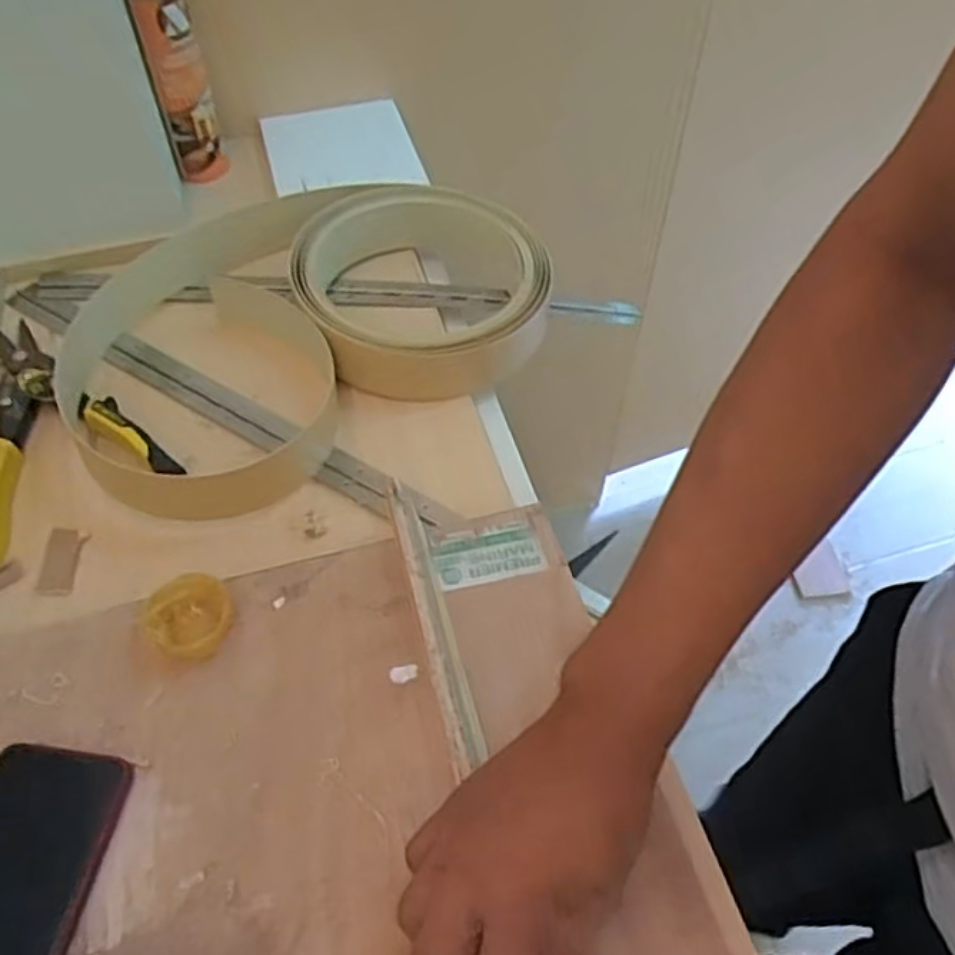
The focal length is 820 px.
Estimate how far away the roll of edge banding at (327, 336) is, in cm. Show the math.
Edge pixels: (75, 446), (514, 216)
Actual size ≈ 40.9 cm
Size in pixels = √((514 − 75)² + (446 − 216)²) = 496 px
Depth = focal length × actual size / size in pixels = 820 × 40.9 / 496 = 67.6 cm
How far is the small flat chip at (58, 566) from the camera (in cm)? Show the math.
Edge pixels: (66, 528), (51, 596)
Actual size ≈ 4.8 cm
Size in pixels = √((66 − 51)² + (596 − 528)²) = 70 px
Depth = focal length × actual size / size in pixels = 820 × 4.8 / 70 = 56.2 cm
